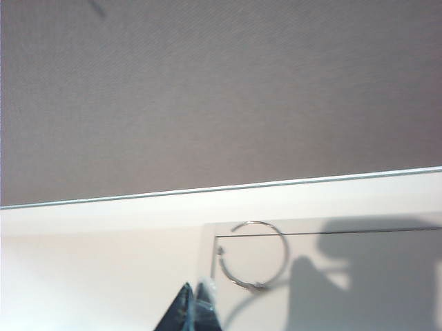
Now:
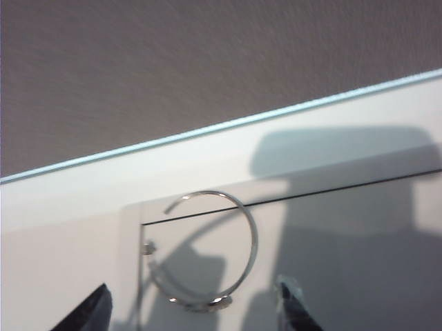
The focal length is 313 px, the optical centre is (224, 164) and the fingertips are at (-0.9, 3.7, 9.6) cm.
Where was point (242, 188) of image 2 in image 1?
[283, 223]
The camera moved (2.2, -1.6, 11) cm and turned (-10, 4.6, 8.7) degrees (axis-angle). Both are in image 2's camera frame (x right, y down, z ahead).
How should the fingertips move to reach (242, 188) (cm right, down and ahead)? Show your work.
Match in image 1: (283, 223)
Lens distortion: small
With the camera's turn undone = (283, 223) rotated by (10, -4.6, -8.7) degrees = (261, 160)
Disparity in y = 160 - 188 = -28 px
Pixels from centre = 160 - 164 = -4 px
Depth = (focal length * move down - pixels from centre * move ahead) / disparity = (313 * (-1.6) - (-4) * 11) / (-28) = (-500.8 - (-44)) / (-28) = -456.8 / (-28) = 16.3 cm
Right of the camera = (x - centre x) * depth / focal length = (242 - 224) * 16.3 / 313 = 0.9 cm
Down from the camera = (y - centre y) * depth / focal length = (188 - 164) * 16.3 / 313 = 1.2 cm
From the fingertips = (right, down, depth) - fingertips = (0.9, 1.2, 16.3) - (-0.9, 3.7, 9.6) = (1.8, -2.5, 6.7) cm
Between the fingers? no
